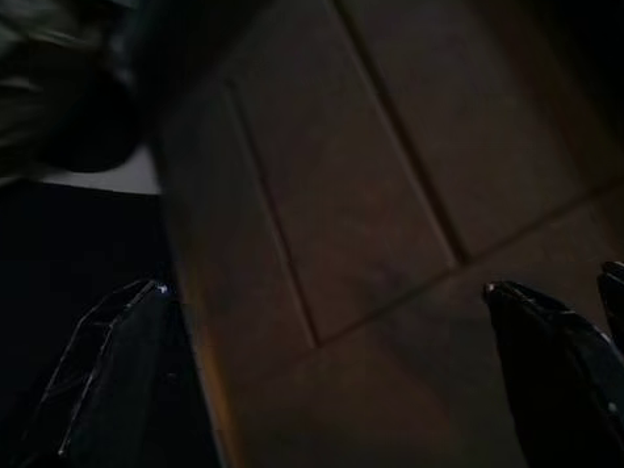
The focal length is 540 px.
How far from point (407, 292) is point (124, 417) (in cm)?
57.4

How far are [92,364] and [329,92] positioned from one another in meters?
0.695

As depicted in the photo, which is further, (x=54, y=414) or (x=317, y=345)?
(x=317, y=345)

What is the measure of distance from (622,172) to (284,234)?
1.479 ft

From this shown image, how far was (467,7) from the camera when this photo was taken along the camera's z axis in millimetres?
583

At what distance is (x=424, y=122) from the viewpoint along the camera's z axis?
618 millimetres

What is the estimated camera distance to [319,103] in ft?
2.451

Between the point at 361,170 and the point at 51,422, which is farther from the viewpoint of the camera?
the point at 361,170

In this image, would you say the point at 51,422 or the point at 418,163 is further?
the point at 418,163

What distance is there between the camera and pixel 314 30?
2.476 ft

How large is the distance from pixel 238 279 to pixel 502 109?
1.636 feet

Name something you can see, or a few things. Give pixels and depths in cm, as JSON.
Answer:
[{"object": "beige drawer fronts", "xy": [360, 214], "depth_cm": 68.6}]

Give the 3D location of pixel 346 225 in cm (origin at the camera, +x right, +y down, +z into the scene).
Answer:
(4.4, -1.1, 70.4)

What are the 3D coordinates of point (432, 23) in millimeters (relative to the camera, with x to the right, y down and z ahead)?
(137, -239, 616)

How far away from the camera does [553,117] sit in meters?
0.516

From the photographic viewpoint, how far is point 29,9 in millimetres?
722

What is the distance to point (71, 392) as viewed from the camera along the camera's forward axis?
0.231 ft

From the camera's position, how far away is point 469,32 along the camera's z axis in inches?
22.82
